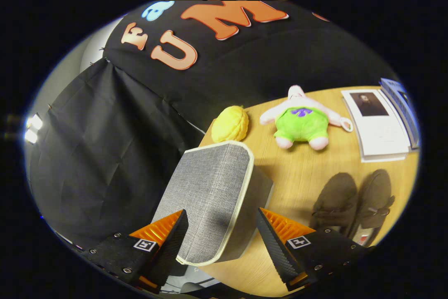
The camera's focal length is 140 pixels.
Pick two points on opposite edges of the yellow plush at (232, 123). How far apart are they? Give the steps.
Actual size ≈ 14.9 cm
Edges: (210, 125), (249, 122)
Size in pixels = √((249 − 210)² + (125 − 122)²) = 39 px
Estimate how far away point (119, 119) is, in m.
0.754
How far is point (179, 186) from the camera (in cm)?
29.6
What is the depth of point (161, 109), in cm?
92.1
